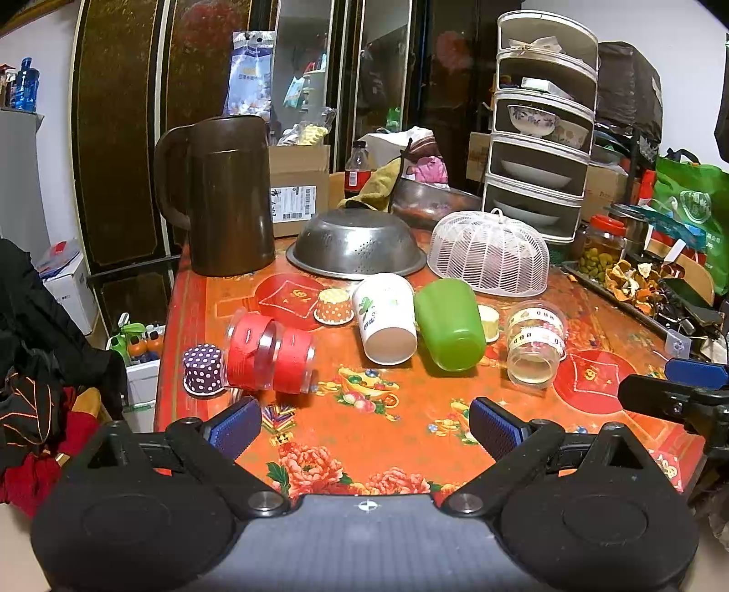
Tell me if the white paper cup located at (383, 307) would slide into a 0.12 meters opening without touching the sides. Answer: yes
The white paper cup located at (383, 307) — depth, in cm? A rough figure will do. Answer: ~33 centimeters
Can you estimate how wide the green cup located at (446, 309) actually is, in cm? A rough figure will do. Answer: ~6 centimeters
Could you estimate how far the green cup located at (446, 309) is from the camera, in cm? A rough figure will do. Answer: ~33 centimeters
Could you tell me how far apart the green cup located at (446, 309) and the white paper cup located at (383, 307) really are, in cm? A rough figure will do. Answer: ~6 centimeters
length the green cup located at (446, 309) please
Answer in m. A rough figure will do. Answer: ~0.10 meters
